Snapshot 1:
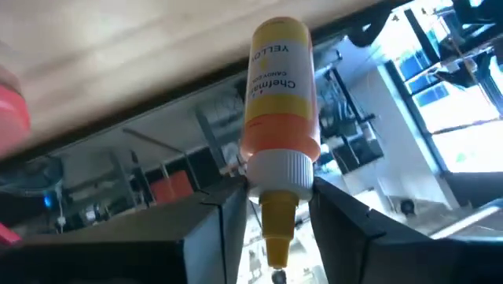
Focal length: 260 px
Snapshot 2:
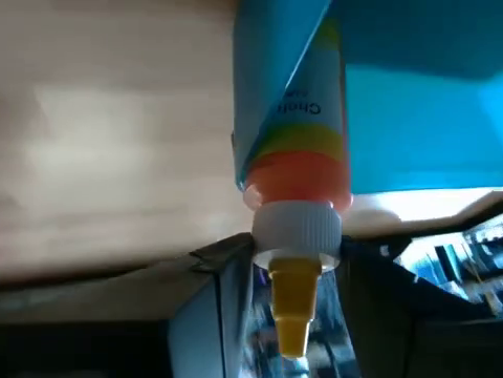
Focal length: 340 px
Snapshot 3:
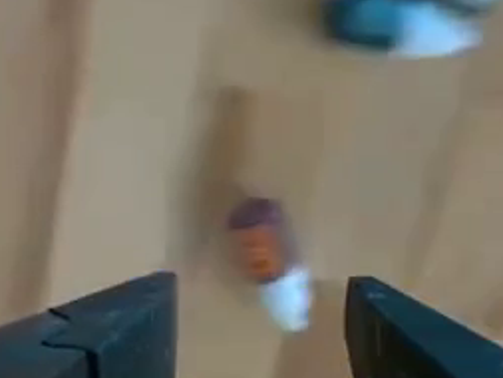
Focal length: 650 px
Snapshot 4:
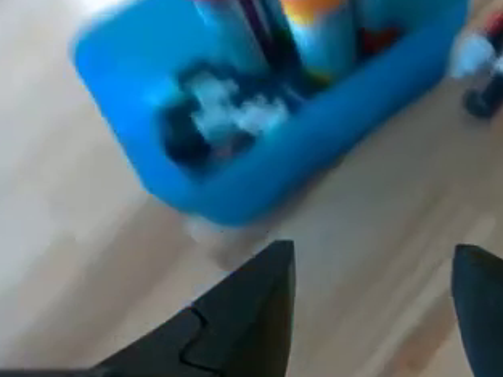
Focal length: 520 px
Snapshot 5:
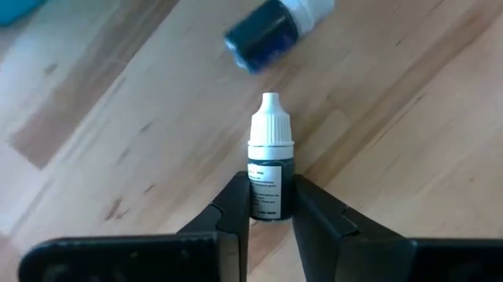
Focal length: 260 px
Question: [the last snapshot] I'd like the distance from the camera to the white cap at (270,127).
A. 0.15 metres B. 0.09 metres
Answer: B.

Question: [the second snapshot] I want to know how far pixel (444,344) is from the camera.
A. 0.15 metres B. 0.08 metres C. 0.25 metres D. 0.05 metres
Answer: D.

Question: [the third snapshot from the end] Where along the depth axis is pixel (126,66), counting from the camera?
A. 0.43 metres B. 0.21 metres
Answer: B.

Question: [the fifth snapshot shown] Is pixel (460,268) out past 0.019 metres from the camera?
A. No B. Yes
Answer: B.

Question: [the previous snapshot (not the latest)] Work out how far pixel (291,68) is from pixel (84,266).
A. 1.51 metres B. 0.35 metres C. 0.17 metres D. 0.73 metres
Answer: C.

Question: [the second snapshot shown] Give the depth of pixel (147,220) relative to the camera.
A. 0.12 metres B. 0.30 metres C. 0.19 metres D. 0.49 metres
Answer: B.

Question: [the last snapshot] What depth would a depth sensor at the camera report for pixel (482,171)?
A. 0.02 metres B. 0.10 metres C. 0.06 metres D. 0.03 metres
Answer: B.

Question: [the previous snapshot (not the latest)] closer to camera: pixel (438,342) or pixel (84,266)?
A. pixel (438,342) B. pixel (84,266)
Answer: A.

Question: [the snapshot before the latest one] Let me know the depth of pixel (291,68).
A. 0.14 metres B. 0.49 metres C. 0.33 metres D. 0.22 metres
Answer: C.

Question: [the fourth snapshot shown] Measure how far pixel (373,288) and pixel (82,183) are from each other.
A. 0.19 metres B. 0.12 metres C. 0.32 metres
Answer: A.

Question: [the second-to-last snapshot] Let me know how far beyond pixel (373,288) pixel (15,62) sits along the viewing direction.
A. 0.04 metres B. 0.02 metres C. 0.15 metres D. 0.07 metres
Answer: C.

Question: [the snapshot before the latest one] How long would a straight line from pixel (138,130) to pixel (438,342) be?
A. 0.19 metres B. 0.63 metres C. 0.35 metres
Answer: A.

